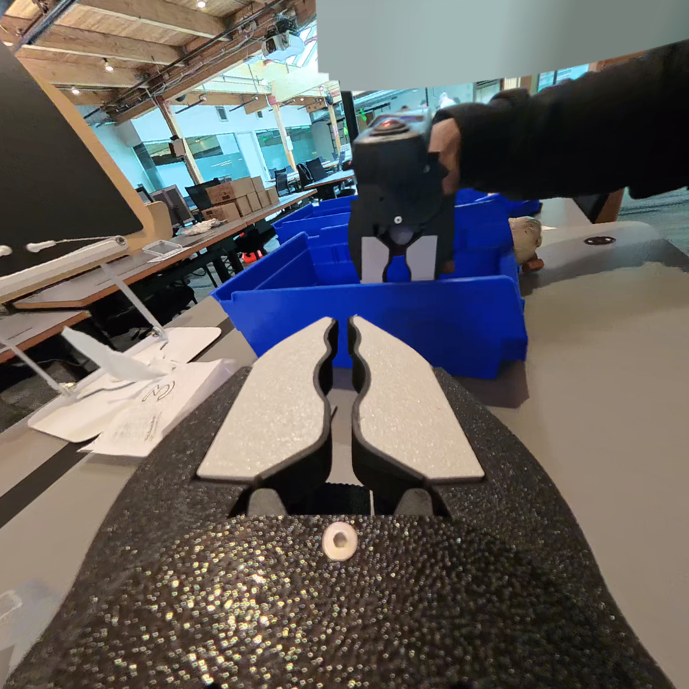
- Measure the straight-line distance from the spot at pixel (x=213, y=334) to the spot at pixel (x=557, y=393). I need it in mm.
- 444 mm
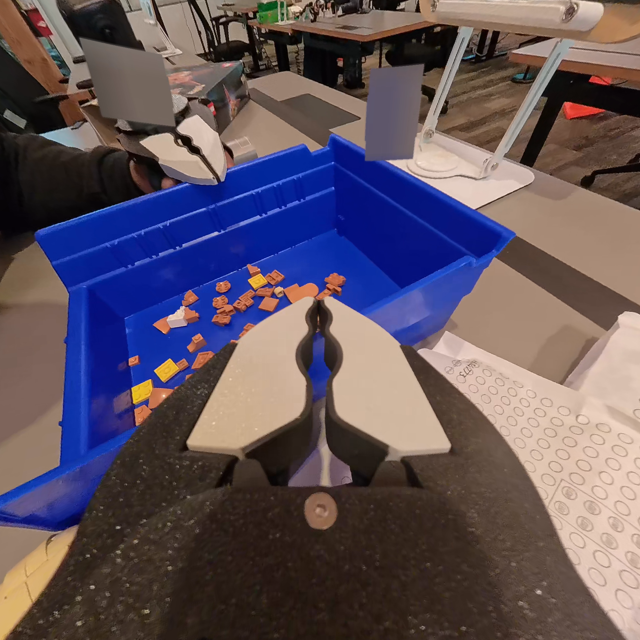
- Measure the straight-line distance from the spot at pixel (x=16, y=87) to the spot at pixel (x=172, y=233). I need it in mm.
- 2444 mm
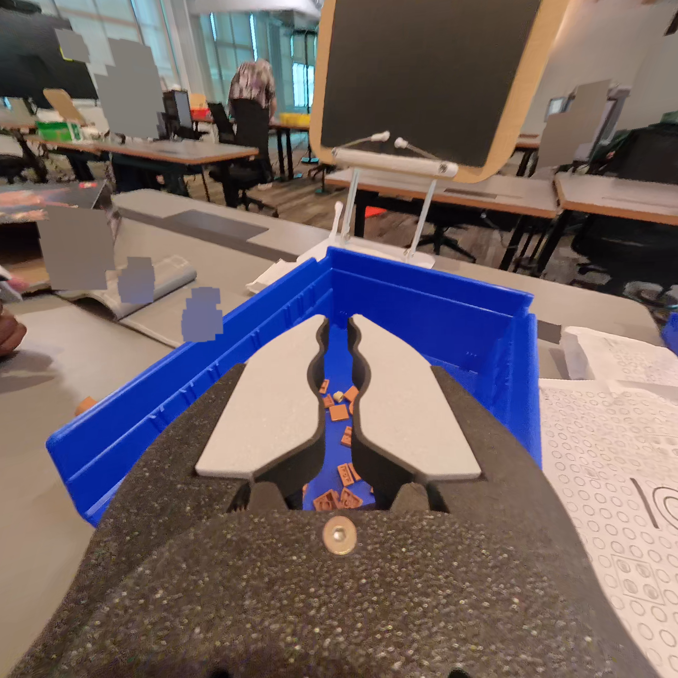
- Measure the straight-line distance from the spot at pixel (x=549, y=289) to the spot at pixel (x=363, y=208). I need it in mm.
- 1808 mm
